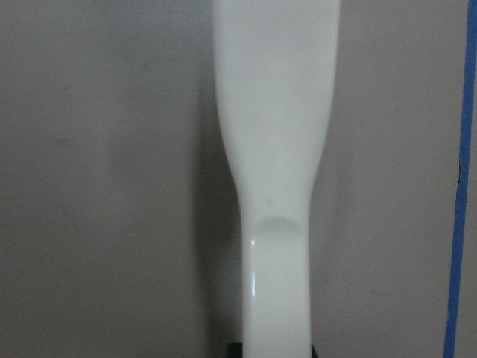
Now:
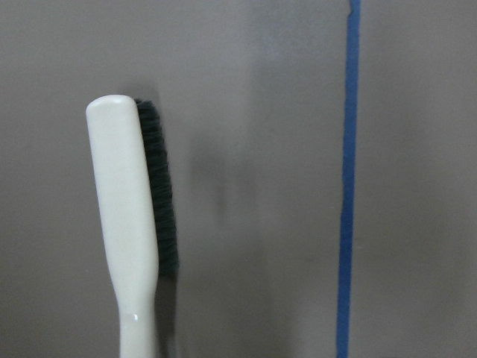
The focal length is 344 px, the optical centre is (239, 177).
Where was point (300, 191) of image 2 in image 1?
[422, 170]
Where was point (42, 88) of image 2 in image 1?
[142, 55]
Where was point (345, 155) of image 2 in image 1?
[462, 136]
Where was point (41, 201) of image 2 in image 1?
[142, 187]
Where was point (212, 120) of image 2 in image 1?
[339, 99]
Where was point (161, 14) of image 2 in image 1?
out of view
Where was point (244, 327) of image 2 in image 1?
[366, 303]
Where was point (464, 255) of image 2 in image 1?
out of view
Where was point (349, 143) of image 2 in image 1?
[466, 125]
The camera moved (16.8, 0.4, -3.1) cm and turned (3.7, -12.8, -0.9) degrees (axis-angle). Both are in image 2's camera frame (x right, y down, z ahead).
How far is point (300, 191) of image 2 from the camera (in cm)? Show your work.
In image 1: (422, 170)
Lens distortion: small
With the camera's turn undone = (422, 170) rotated by (-3.7, 12.8, 0.9) degrees = (536, 197)
Disparity in x = 536 − 300 = 236 px
Pixels from centre = 536 − 239 = 297 px
Depth = (focal length × move right − pixels from centre × move ahead) / disparity = (344 × 16.8 − 297 × (-3.1)) / 236 = (5779.2 − (-920.7)) / 236 = 6699.9 / 236 = 28.4 cm
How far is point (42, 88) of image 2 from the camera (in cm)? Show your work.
In image 1: (142, 55)
Lens distortion: small
With the camera's turn undone = (142, 55) rotated by (-3.7, 12.8, 0.9) degrees = (224, 83)
Disparity in x = 224 − 42 = 182 px
Pixels from centre = 224 − 239 = -15 px
Depth = (focal length × move right − pixels from centre × move ahead) / disparity = (344 × 16.8 − (-15) × (-3.1)) / 182 = (5779.2 − 46.5) / 182 = 5732.7 / 182 = 31.5 cm
